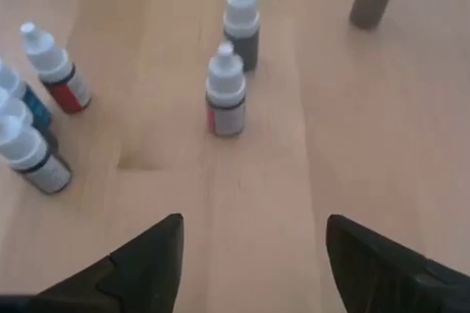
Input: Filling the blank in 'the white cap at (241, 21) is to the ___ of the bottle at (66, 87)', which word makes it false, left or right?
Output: Left.
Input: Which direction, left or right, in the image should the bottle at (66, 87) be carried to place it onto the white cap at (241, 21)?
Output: Right.
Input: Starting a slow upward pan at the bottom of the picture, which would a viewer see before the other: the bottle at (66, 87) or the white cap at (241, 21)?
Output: The bottle.
